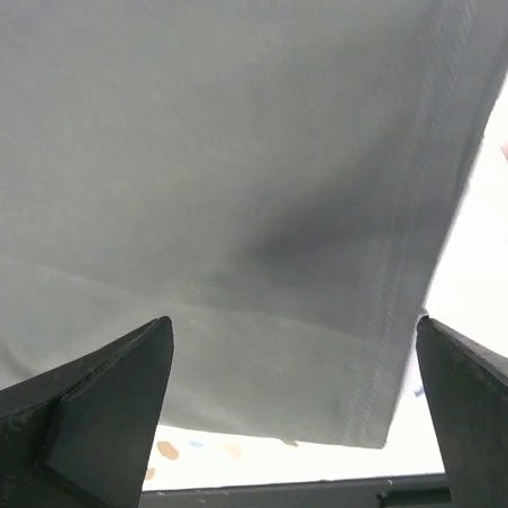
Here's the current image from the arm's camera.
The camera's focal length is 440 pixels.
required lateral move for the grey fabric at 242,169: left
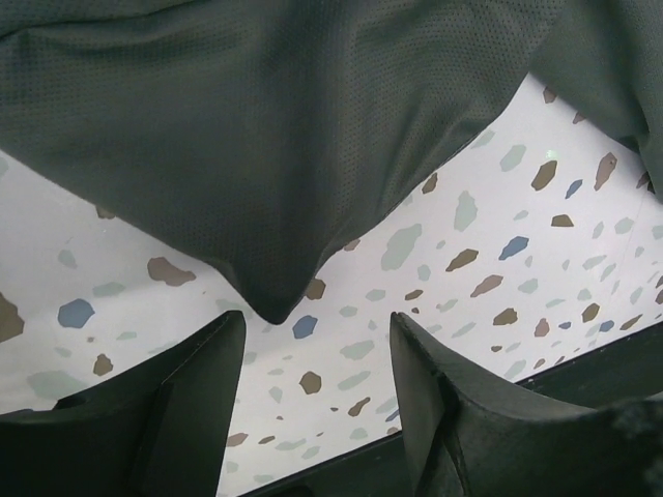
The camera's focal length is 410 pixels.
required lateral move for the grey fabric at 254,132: left
